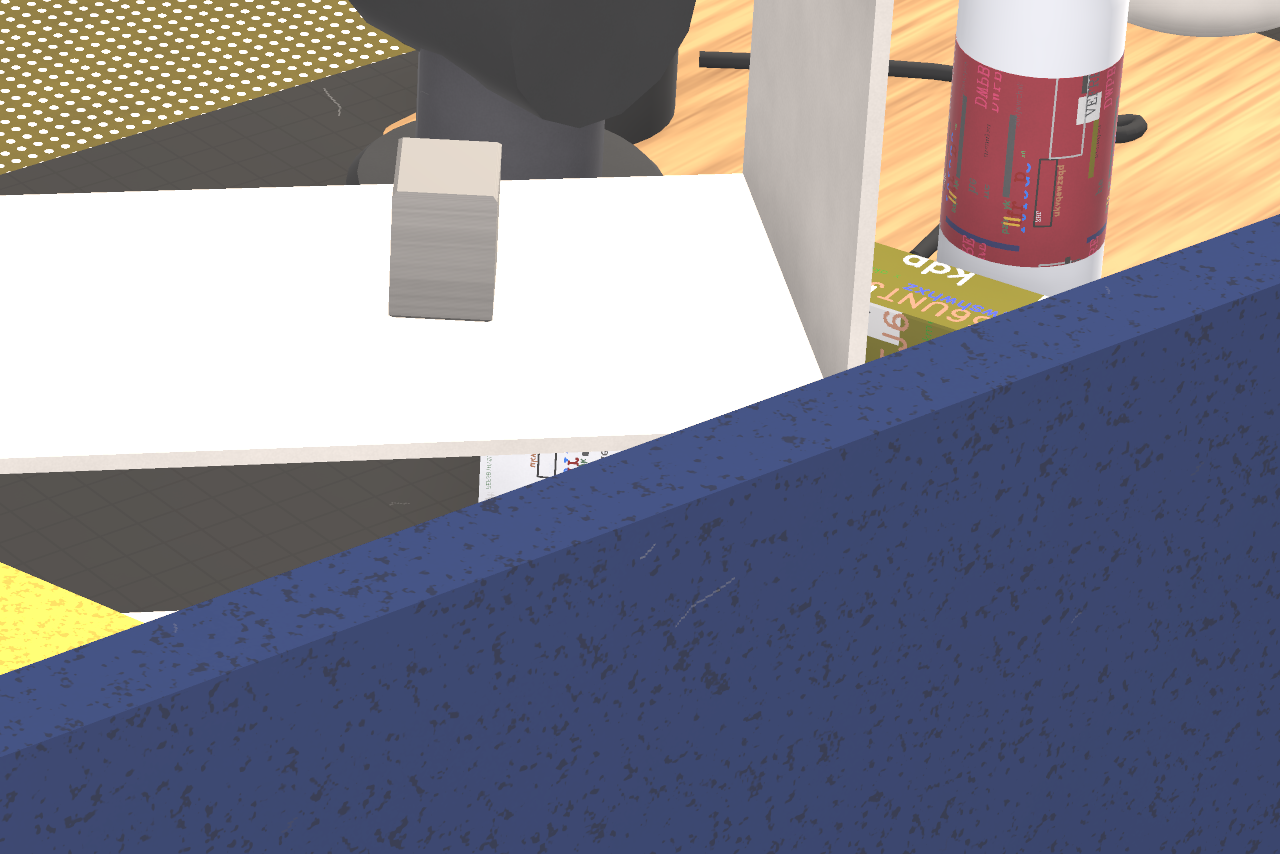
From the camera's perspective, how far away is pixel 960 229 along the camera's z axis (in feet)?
6.637

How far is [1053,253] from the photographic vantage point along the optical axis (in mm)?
2016

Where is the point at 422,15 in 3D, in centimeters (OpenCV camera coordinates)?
(-7.7, -14.6, 200.7)

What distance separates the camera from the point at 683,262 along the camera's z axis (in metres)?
1.749

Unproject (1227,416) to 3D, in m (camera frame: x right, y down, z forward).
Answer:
(0.109, -0.002, 1.042)

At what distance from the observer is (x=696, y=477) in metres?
0.962

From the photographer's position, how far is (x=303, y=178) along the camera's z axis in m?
2.137

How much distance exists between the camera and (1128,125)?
219.7 centimetres

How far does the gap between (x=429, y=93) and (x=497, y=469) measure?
0.664 ft

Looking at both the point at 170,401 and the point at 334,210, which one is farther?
the point at 334,210

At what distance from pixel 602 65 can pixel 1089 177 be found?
0.178 meters

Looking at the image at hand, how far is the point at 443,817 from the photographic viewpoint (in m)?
0.948

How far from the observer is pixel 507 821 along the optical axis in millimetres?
959

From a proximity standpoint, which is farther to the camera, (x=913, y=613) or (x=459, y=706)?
(x=913, y=613)

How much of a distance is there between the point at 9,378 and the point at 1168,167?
2.148ft

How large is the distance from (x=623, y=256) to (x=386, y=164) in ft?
1.107

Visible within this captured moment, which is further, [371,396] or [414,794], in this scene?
[371,396]
